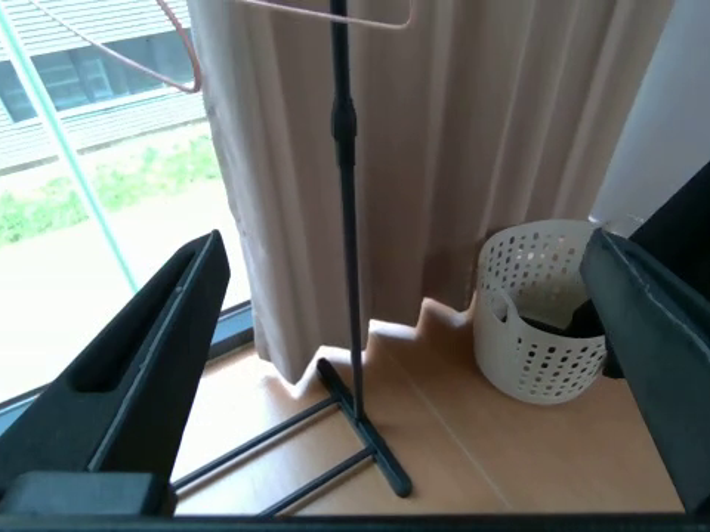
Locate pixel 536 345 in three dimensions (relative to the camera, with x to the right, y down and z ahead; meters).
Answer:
(0.364, 0.158, 0.949)

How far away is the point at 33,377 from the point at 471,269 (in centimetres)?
110.6

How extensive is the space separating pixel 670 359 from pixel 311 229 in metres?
0.777

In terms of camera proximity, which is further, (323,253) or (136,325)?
(323,253)

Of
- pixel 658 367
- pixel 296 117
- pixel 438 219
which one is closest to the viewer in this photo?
pixel 658 367

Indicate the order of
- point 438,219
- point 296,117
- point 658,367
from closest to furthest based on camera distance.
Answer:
point 658,367, point 296,117, point 438,219

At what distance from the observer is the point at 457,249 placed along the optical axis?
3.804ft

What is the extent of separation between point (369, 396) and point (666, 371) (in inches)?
43.10

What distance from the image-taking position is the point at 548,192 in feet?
3.780

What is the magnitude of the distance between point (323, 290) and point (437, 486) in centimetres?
49.7

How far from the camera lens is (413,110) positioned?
2.633 feet

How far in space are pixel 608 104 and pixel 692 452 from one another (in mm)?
1092

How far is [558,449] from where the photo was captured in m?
1.076

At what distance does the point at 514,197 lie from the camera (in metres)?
1.082

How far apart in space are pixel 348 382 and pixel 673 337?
113.1 centimetres

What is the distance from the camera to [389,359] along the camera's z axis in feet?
4.153

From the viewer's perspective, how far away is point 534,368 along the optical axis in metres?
0.993

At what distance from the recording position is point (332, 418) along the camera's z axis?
116.5 cm

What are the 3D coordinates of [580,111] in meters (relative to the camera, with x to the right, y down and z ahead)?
(0.481, -0.329, 1.001)

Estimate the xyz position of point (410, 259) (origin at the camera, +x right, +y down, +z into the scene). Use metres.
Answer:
(0.127, -0.016, 1.089)

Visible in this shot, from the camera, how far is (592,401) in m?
1.154

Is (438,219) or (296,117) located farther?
(438,219)

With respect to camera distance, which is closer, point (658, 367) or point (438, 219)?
point (658, 367)
